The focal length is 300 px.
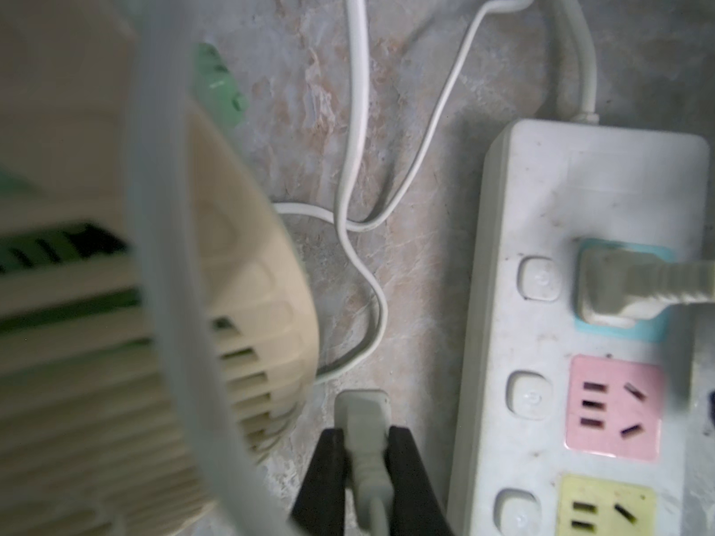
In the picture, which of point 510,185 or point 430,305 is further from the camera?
point 430,305

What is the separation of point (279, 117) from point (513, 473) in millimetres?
183

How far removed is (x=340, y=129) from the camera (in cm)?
15.3

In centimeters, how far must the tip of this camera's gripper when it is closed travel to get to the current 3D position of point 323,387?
5.7

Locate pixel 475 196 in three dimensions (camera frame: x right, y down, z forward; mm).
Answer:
(58, -33, 145)

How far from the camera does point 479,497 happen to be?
11.4cm

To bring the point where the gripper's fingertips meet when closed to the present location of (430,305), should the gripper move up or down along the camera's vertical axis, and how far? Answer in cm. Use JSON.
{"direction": "up", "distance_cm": 3.4}

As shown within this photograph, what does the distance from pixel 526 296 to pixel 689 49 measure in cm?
14.3

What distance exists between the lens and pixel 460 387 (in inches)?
5.43

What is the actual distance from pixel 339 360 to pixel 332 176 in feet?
0.28

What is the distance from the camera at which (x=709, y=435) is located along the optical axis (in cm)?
13.0

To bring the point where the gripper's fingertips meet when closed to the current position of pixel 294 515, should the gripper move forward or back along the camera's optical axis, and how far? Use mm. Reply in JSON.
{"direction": "back", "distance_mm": 33}

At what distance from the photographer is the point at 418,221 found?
0.15m

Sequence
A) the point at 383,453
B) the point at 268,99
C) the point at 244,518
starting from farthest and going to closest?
the point at 268,99 → the point at 383,453 → the point at 244,518

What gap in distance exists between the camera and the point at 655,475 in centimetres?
10.8

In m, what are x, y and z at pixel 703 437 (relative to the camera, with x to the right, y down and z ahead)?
(0.158, 0.072, 0.131)

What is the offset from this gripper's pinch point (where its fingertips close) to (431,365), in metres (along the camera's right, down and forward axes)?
(0.033, -0.007, 0.049)

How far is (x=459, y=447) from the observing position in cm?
13.1

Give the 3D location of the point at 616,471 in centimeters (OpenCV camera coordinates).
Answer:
(9.8, 7.2, 10.9)

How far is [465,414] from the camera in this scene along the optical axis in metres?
0.13

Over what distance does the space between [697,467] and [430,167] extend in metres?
0.18

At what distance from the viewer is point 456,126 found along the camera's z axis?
0.483 ft

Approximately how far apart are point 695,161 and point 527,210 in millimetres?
63

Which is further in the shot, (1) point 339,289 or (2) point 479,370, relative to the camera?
(1) point 339,289

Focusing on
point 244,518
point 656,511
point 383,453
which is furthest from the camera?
point 656,511

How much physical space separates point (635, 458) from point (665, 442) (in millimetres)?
13

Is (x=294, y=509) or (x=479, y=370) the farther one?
(x=479, y=370)
